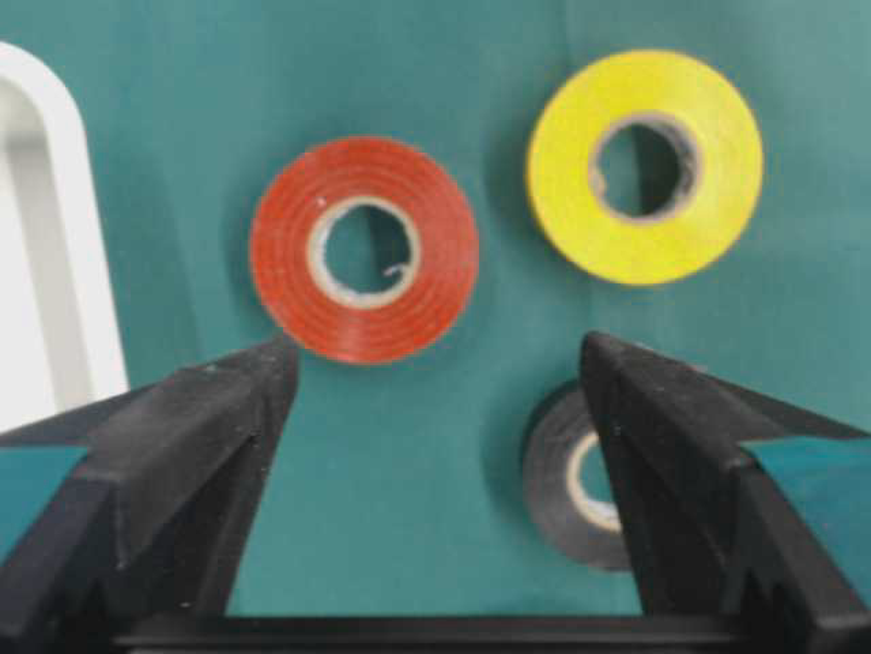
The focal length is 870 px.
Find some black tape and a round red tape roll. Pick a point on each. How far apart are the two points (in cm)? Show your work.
Black tape: at (588, 534), depth ≈ 29.4 cm
Round red tape roll: at (349, 326), depth ≈ 28.7 cm
Offset in the image plane ≈ 10.7 cm
Depth offset = 29.4 - 28.7 = 0.7 cm
Distance = √(offset in the image plane² + depth offset²) = √(10.7² + 0.7²) = 10.7 cm
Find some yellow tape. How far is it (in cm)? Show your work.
Pixel: (667, 91)
Opposite edges: (561, 251), (730, 83)
Size in the image = √((730 - 561)² + (251 - 83)²) = 238 px
Physical size ≈ 7.6 cm
Depth = focal length × physical size / size in the image = 870 × 7.6 / 238 = 27.8 cm
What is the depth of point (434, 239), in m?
0.28
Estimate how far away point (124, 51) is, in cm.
29.7
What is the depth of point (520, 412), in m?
0.31
